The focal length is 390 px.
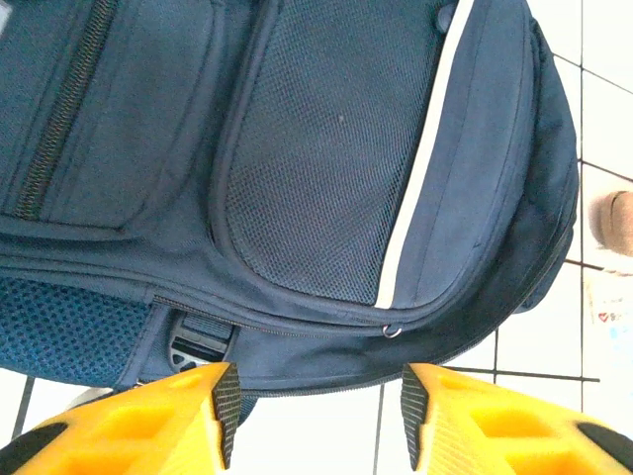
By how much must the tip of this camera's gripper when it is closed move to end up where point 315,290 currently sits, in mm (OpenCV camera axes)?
(-1, -10, 91)

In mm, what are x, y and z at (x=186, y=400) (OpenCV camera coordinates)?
(-24, 29, 71)

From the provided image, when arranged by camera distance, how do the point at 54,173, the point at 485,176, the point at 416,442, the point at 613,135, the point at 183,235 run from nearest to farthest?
1. the point at 416,442
2. the point at 54,173
3. the point at 183,235
4. the point at 485,176
5. the point at 613,135

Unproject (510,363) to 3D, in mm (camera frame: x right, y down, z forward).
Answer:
(154, 97, 305)

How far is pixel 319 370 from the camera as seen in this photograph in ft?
0.707

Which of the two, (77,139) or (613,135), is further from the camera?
(613,135)

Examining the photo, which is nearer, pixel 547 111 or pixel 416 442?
pixel 416 442

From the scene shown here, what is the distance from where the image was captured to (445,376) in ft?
0.268

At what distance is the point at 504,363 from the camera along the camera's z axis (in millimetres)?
303

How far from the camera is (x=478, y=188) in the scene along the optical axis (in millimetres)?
229

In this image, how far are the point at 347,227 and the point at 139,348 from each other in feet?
0.372

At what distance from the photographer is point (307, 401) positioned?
0.240m

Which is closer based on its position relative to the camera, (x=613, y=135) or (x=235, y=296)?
(x=235, y=296)

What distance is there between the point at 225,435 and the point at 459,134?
8.07 inches

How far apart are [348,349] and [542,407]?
0.157 m

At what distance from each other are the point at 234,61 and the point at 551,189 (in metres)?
0.209

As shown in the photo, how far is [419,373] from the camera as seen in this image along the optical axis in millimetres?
84

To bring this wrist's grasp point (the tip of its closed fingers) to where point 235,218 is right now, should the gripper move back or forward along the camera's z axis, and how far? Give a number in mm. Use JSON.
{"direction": "forward", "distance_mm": 76}

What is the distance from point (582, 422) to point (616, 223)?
0.360 m

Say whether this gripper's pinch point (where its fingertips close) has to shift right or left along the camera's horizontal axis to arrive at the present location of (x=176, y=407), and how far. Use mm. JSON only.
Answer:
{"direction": "left", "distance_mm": 26}

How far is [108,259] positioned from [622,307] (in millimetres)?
424

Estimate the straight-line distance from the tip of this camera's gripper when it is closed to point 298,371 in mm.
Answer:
125

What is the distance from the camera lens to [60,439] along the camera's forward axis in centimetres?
5.9

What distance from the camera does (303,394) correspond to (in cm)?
21.2

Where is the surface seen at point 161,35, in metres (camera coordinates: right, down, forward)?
(-0.067, -0.089, 0.169)

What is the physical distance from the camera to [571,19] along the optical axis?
391 millimetres

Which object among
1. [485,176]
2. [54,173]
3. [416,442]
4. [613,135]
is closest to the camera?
[416,442]
